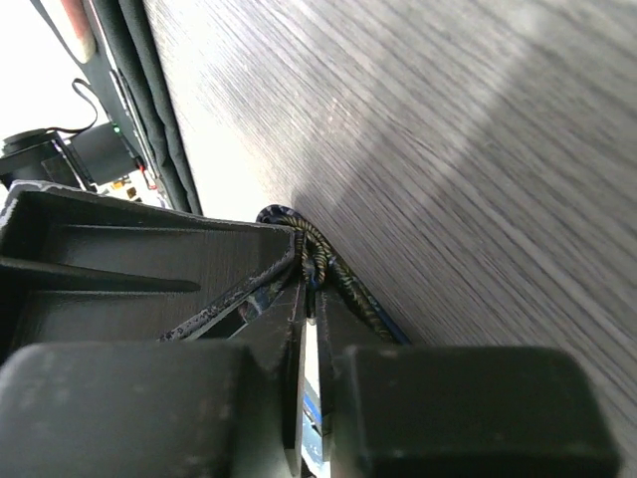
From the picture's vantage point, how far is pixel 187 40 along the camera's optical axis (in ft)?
0.503

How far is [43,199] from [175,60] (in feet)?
0.332

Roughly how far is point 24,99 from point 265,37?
0.708 meters

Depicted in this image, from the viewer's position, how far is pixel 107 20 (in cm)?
18.9

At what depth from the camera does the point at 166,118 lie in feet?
0.778

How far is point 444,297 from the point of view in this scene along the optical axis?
9.4 cm

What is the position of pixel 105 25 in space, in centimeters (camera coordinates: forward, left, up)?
(19.4, 10.8, 10.7)

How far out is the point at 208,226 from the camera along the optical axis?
12.9 centimetres

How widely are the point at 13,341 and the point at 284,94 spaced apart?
9.8cm

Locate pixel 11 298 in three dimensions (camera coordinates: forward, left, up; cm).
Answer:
(10.1, 8.1, -1.6)

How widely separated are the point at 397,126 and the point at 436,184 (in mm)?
14

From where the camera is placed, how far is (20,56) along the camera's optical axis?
56.2cm

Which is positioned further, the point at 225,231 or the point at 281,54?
the point at 225,231

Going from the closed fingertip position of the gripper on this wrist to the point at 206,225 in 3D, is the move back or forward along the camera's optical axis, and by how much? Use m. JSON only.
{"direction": "back", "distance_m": 0.021}

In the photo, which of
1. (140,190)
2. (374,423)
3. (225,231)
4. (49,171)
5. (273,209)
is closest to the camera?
(374,423)

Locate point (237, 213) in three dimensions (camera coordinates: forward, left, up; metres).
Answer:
(0.230, 0.049, 0.015)

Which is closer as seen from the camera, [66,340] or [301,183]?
[66,340]

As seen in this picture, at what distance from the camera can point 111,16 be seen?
0.187 meters

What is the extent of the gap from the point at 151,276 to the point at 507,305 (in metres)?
0.097

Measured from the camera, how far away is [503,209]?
0.216 feet

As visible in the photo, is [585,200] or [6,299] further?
[6,299]

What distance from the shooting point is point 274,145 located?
13.4cm

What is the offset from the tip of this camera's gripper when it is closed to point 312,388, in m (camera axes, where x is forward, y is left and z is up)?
(0.165, 0.004, -0.104)

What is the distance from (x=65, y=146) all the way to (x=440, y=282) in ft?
1.494

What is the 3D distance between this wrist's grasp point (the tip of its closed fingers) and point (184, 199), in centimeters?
21.8

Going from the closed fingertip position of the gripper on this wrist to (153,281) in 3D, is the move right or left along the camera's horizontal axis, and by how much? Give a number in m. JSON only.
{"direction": "left", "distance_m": 0.047}

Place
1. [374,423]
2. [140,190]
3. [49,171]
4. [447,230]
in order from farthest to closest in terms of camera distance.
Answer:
[140,190], [49,171], [447,230], [374,423]
